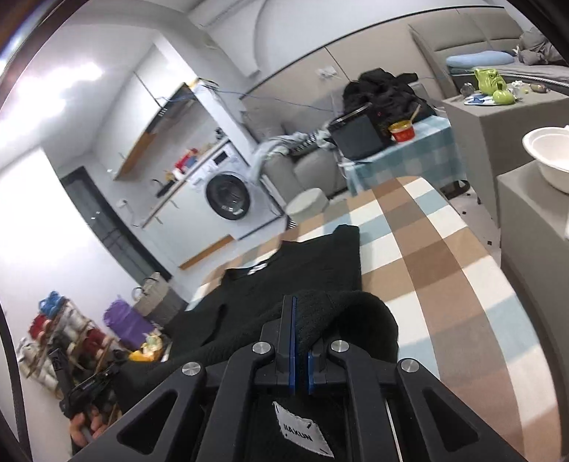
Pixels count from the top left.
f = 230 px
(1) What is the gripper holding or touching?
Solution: A black garment
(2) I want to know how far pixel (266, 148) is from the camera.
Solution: 185 cm
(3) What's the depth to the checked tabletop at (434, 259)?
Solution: 26 cm
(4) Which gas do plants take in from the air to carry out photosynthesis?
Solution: Plants take in carbon dioxide for photosynthesis.
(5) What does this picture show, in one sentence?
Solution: It shows a gripper handling a black garment on a checked table in a lived-in room with a sofa and a washing machine.
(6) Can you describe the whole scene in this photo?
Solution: A tilted, wide-angle view shows a black garment spread on a table with a brown, white and pale blue checked surface, with part of it bunched up at the gripper. Behind the table are a beige sofa, a small table with a blue checked cover and dark items on it, and a white front-loading washing machine. Shelves of colourful spools or rolls stand at the left.
